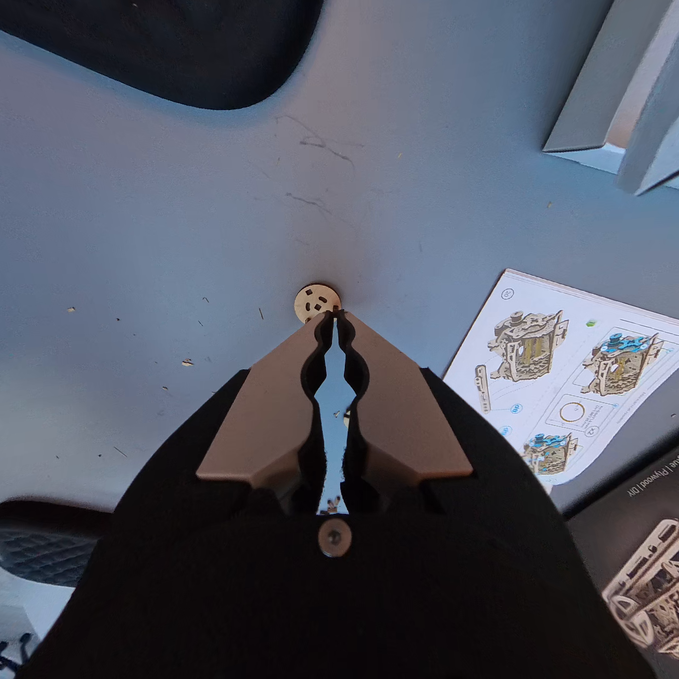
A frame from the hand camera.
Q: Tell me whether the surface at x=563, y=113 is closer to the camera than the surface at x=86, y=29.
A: No.
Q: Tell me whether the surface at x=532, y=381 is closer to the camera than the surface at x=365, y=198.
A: No.
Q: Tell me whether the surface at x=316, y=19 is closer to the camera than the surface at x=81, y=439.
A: Yes.
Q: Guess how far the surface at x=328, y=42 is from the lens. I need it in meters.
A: Roughly 0.106 m.
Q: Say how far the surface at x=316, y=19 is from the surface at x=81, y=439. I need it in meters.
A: Roughly 0.286 m.
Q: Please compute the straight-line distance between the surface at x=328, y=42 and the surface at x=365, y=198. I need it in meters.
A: Roughly 0.055 m.
